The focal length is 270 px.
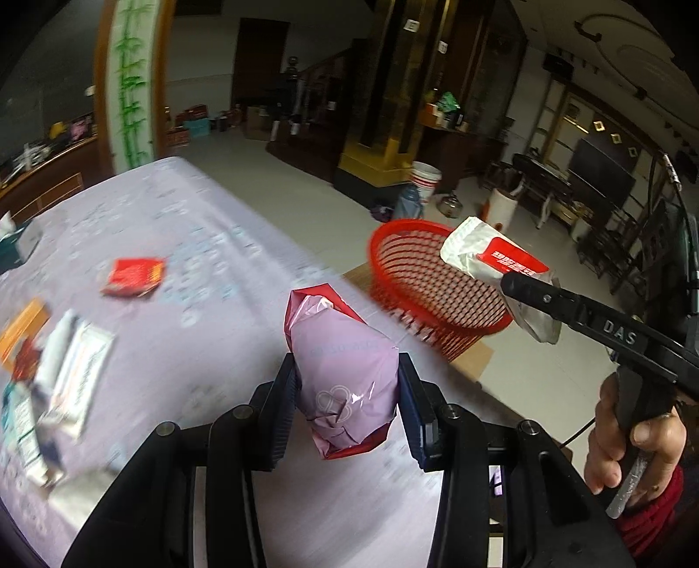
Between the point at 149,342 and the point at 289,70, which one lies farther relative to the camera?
the point at 289,70

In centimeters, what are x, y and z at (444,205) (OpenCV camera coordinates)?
(89.9, -79.4, 229.7)

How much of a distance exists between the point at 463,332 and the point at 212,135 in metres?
4.355

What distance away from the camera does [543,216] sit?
9.040 ft

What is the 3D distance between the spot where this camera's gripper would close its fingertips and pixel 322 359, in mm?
34

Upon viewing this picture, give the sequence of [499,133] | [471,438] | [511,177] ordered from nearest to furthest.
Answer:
[471,438]
[511,177]
[499,133]

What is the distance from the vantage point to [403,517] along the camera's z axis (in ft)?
0.449

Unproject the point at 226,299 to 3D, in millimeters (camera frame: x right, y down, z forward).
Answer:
(-125, 9, 258)

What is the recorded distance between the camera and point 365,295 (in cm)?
29.5

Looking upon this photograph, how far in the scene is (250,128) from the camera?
3.009 m

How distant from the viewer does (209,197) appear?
40.4 cm

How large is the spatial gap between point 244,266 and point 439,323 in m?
0.221

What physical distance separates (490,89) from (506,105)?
20.58 inches

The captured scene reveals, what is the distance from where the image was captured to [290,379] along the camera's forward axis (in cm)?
9.6

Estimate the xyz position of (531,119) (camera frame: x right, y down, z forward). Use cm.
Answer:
(319.9, -298.7, 313.1)

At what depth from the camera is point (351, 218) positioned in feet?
6.310

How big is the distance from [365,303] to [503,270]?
14.9 centimetres

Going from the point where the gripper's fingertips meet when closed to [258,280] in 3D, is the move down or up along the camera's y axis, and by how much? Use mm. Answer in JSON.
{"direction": "up", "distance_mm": 46}

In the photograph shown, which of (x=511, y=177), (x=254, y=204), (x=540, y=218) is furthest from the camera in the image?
(x=511, y=177)

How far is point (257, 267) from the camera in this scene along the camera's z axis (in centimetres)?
29.4

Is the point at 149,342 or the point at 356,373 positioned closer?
the point at 356,373

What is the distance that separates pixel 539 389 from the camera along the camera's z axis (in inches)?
43.75

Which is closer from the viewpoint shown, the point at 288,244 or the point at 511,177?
the point at 288,244

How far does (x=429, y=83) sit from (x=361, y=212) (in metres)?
1.205

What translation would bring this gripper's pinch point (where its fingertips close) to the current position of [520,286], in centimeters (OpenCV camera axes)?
(11.6, -3.8, 2.3)

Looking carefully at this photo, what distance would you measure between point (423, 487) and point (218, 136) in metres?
4.323

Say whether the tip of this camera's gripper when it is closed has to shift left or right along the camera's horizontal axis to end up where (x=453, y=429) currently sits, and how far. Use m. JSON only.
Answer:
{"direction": "right", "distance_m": 0.031}
